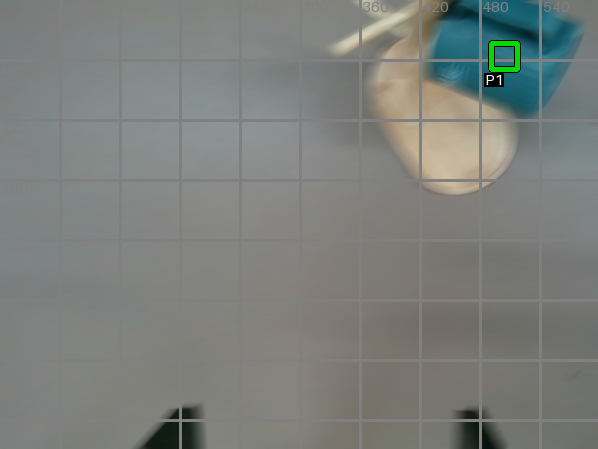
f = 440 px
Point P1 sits 31 cm from the gripper's fingertips.
